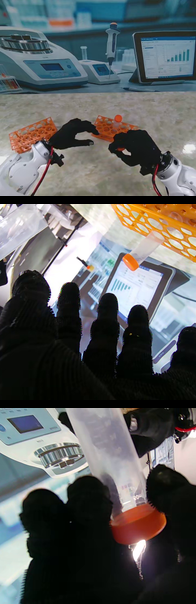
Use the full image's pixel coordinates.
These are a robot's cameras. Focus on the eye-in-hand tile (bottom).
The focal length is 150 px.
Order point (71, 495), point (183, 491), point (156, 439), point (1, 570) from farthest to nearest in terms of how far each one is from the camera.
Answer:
point (1, 570)
point (156, 439)
point (71, 495)
point (183, 491)

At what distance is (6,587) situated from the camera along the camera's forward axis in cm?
61.4

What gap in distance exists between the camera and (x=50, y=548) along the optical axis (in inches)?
3.37

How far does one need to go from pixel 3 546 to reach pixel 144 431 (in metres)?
0.65

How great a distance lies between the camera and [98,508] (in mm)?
86

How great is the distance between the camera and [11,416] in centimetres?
64.0

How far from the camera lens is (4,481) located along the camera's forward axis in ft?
2.02

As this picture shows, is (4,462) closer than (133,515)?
No

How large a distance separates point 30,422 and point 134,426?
2.292 ft

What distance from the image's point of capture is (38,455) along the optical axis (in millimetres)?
718

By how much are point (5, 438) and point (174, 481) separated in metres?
0.71

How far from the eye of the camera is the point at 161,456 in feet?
7.20

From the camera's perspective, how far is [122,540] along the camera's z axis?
0.10 metres

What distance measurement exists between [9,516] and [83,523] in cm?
63.4

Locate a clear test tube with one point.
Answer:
[111,460]

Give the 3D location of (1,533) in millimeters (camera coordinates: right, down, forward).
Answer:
(-354, 103, 608)

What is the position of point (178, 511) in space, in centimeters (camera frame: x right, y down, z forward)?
(3.8, 0.3, 6.5)

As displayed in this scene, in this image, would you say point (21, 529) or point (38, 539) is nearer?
point (38, 539)
